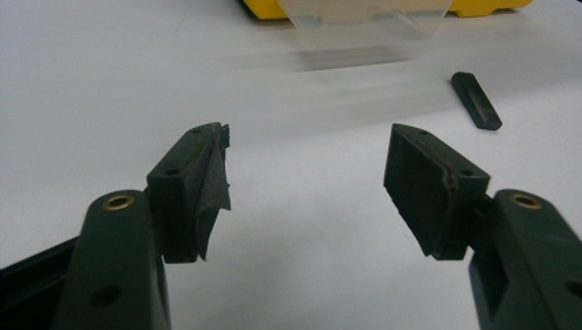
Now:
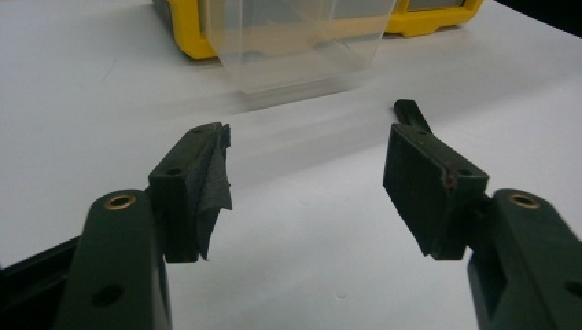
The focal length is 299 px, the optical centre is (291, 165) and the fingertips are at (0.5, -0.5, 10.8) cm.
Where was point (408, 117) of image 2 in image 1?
[467, 89]
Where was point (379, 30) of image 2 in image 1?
[442, 8]
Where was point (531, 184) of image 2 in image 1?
out of view
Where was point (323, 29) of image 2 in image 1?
out of view
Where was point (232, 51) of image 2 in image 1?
[302, 14]
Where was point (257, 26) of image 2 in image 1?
out of view
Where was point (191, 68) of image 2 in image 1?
[256, 27]
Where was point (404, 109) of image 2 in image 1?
[462, 81]
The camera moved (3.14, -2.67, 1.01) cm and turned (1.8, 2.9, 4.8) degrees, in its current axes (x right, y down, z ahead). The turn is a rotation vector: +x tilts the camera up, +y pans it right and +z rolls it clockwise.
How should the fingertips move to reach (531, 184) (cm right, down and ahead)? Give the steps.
Same point in image 1: out of view, so can't triangulate
Depth ≈ 21.3 cm
Right of the camera ≈ 17.4 cm
Down from the camera ≈ 1.4 cm
From the fingertips = (right, down, depth) − fingertips = (17.4, 1.4, 21.3) − (0.5, -0.5, 10.8) = (16.9, 1.9, 10.5) cm
Between the fingers? no
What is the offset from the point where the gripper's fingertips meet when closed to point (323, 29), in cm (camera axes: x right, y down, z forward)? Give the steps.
Same point in image 1: out of view, so can't triangulate
Depth ≈ 19.6 cm
Right of the camera = (x − centre x) × depth / focal length = (323 − 291) × 19.6 / 299 = 2.1 cm
Down from the camera = (y − centre y) × depth / focal length = (29 − 165) × 19.6 / 299 = -8.9 cm
From the fingertips = (right, down, depth) − fingertips = (2.1, -8.9, 19.6) − (0.5, -0.5, 10.8) = (1.6, -8.4, 8.8) cm
Between the fingers? no
